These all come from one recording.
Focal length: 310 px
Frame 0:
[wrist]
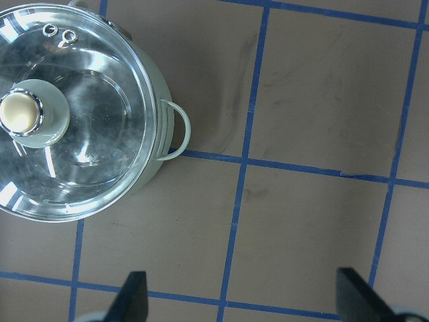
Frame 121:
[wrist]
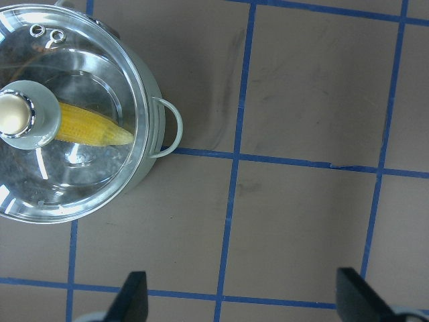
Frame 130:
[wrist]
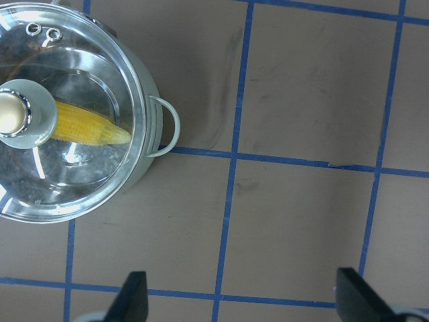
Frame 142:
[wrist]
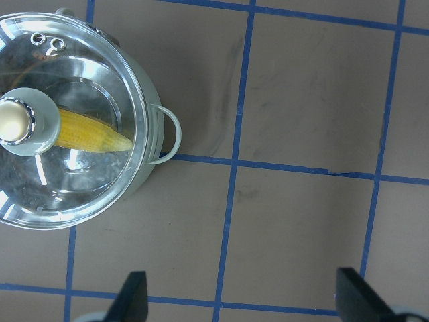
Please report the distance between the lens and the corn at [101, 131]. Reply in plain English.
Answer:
From the look of it, the corn at [101, 131] is 15.6 inches from the camera.
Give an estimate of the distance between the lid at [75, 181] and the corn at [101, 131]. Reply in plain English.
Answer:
The distance of the lid at [75, 181] from the corn at [101, 131] is about 3.1 inches.
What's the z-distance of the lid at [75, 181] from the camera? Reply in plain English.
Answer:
The lid at [75, 181] has a depth from the camera of 16.3 inches.
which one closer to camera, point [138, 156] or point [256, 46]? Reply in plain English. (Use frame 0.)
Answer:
Between point [138, 156] and point [256, 46], the lens is nearest to point [138, 156].
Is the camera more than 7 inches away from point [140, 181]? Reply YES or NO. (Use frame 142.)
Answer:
YES
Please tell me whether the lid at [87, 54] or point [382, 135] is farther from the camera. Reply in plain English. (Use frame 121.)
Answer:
Comparing how far the lid at [87, 54] and point [382, 135] are from the camera, the farther is point [382, 135].
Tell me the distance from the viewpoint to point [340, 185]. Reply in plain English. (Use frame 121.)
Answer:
In camera coordinates, point [340, 185] has a depth of 19.6 inches.
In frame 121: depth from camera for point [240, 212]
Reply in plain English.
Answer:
Point [240, 212] appears at a camera distance of 19.6 inches.
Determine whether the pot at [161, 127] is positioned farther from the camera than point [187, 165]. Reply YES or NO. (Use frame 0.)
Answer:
NO
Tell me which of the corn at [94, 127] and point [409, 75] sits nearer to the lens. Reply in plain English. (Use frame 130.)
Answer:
When the corn at [94, 127] and point [409, 75] are compared by distance to the camera, the closer is the corn at [94, 127].
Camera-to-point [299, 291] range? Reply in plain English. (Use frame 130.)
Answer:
Seen from the camera, point [299, 291] lies at a depth of 20.3 inches.
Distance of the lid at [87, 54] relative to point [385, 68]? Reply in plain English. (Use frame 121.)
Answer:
Point [385, 68] and the lid at [87, 54] are 17.1 inches apart.
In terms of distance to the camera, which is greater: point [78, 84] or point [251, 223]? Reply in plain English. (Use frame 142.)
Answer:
Of point [78, 84] and point [251, 223], the one with the larger depth is point [251, 223].
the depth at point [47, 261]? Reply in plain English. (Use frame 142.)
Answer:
The depth of point [47, 261] is 19.4 inches.
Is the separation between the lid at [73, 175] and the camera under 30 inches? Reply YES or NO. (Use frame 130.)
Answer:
YES
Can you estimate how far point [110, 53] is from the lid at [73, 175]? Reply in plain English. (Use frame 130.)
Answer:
From the lid at [73, 175] to point [110, 53] it is 6.7 inches.
